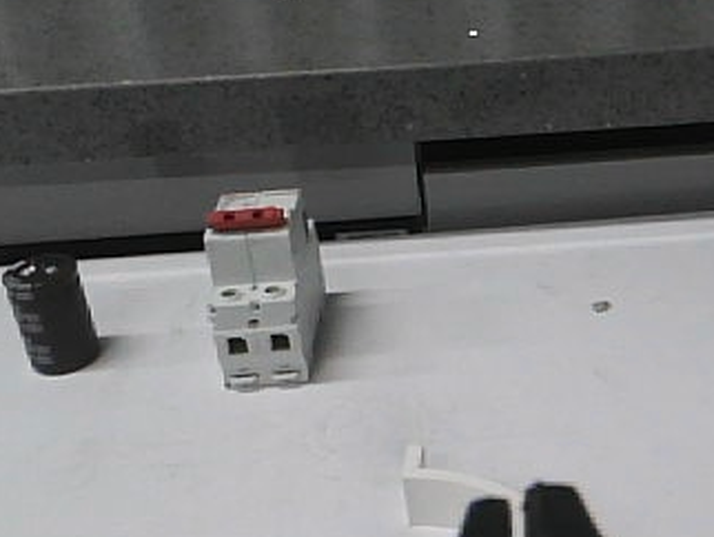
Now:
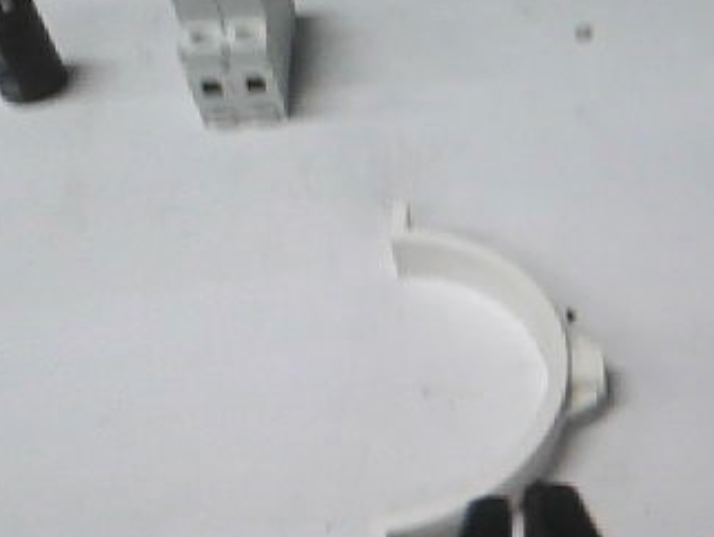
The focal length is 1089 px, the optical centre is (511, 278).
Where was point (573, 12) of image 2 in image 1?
[590, 288]
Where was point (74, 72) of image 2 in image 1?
[107, 345]
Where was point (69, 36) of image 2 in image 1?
[108, 315]
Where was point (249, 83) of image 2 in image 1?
[274, 338]
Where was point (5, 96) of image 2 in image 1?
[37, 366]
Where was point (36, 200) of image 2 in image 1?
[49, 455]
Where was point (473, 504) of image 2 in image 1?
on the gripper
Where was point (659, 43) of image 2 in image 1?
[677, 312]
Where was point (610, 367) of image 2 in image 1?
out of view
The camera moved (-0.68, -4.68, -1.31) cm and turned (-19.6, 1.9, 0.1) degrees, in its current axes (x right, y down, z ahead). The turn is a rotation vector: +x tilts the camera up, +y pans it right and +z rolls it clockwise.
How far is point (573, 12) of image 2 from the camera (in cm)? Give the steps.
Match in image 1: (590, 288)
Lens distortion: small
With the camera's turn undone = (590, 288) rotated by (19.6, -1.9, -0.1) degrees = (557, -98)
Disparity in y = -98 - 12 = -110 px
Pixels from centre = -98 - 278 = -376 px
Depth = (focal length * move down - pixels from centre * move ahead) / disparity = (1089 * (-4.68) - (-376) * (-1.31)) / (-110) = (-5096.52 - 492.56) / (-110) = -5589.08 / (-110) = 50.8 cm
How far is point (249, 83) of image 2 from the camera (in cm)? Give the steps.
Match in image 1: (274, 338)
Lens distortion: small
With the camera's turn undone = (274, 338) rotated by (19.6, -1.9, -0.1) degrees = (225, -44)
Disparity in y = -44 - 83 = -127 px
Pixels from centre = -44 - 278 = -322 px
Depth = (focal length * move down - pixels from centre * move ahead) / disparity = (1089 * (-4.68) - (-322) * (-1.31)) / (-127) = (-5096.52 - 421.82) / (-127) = -5518.34 / (-127) = 43.5 cm
